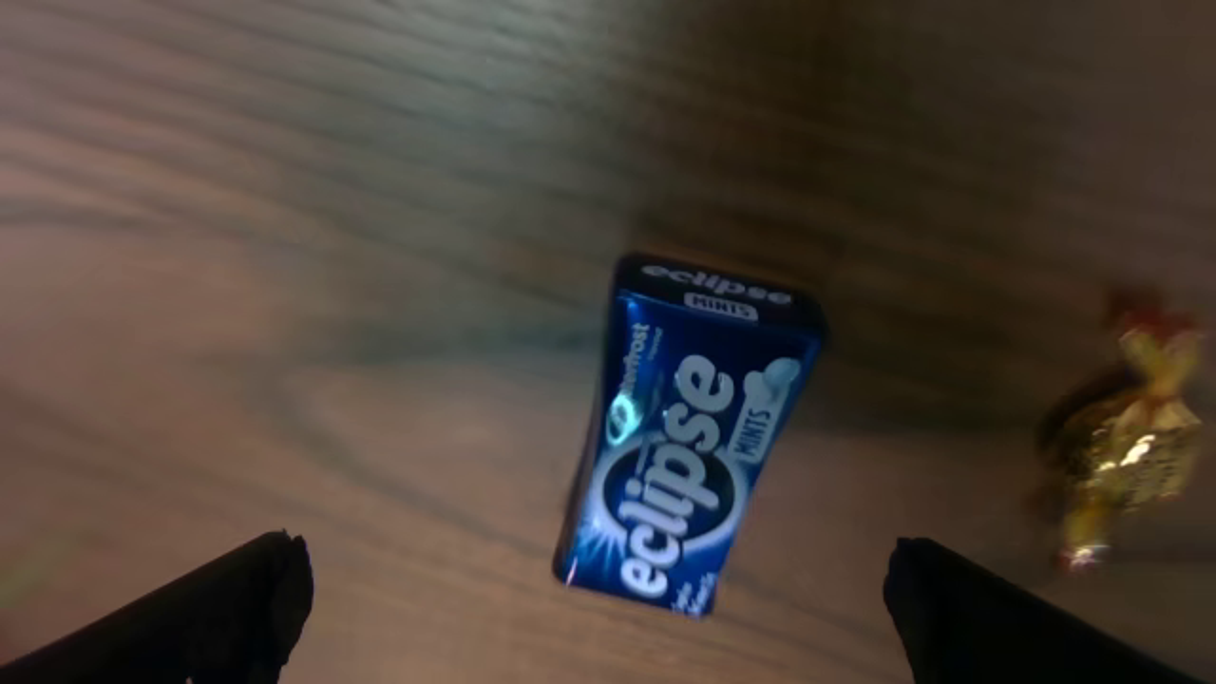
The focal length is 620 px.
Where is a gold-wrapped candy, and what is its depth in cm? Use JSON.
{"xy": [1121, 437], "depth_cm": 12.6}
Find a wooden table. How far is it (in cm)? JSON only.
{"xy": [285, 247], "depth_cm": 13.5}
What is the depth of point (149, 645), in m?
0.06
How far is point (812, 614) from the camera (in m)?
0.17
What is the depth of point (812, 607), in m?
0.16
